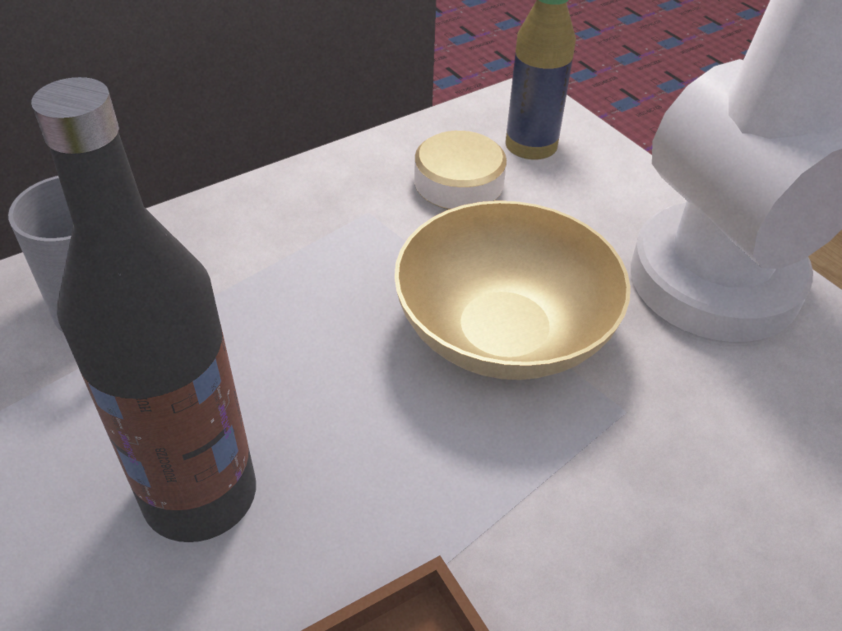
1. Which one is less deep in the scene, the bottle located at x=144, y=329 or the can located at x=459, y=169? Reply in plain English.
The bottle is in front.
2. distance from the bowl located at x=511, y=288 to the bottle located at x=144, y=329, in inches? Reply in plain English.
The distance is about 14.2 inches.
3. how far away is the bowl located at x=511, y=288 from the camera in this shot
In inches, please. Reply in plain English.
That's 27.1 inches.
4. please estimate depth for the spot at pixel x=344, y=147
In inches, please. Reply in plain English.
Close to 32.6 inches.
5. What's the depth to the spot at pixel x=666, y=299, in inches? Reply in plain English.
Estimated at 25.9 inches.
6. From this vantage point, how far off is the spot at pixel x=244, y=334, in inches? Reply in plain English.
Close to 25.7 inches.
7. For this image, determine the depth of the spot at pixel x=818, y=349. In inches, please. Reply in plain English.
Estimated at 25.8 inches.
